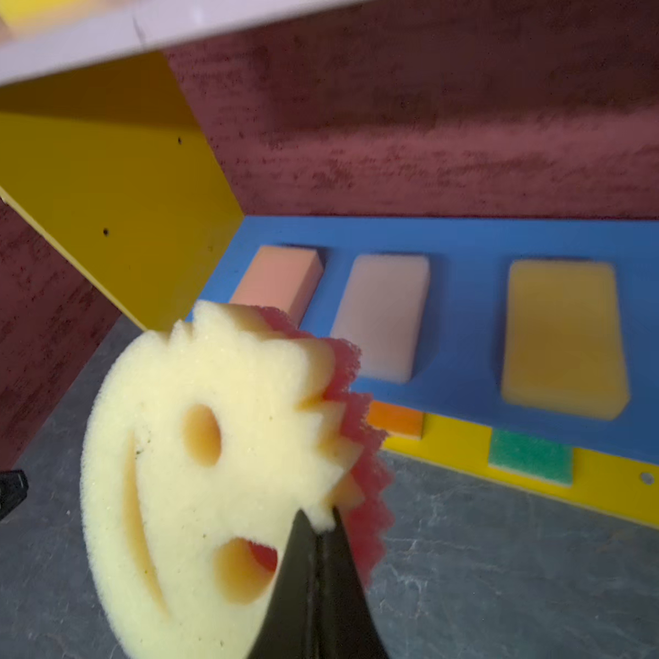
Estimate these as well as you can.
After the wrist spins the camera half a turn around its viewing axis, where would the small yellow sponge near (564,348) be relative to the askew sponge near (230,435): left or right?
left

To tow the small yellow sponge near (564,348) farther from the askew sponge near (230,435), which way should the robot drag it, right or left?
right

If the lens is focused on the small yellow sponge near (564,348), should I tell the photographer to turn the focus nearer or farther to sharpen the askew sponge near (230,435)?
nearer

